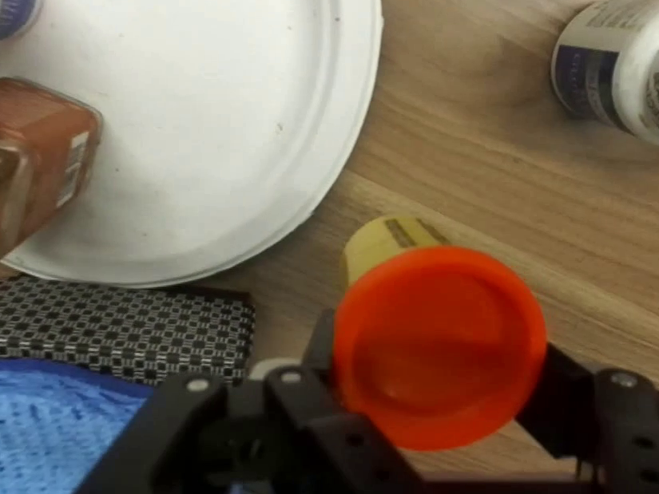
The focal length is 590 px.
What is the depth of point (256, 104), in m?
0.25
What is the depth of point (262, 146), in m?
0.25
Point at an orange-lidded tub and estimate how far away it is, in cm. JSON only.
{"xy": [439, 344], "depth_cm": 13.9}
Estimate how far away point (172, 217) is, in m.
0.27
